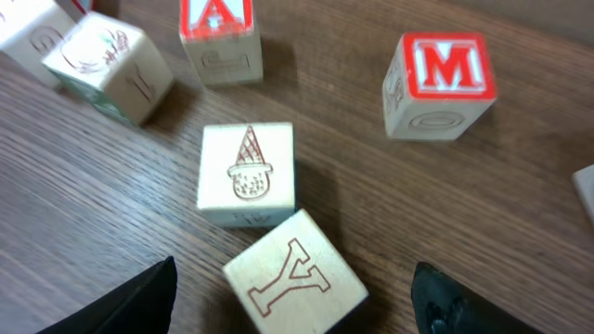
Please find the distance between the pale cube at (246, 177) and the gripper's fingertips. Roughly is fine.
It's 35 mm.
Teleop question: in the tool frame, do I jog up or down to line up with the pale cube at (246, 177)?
The gripper should go up.
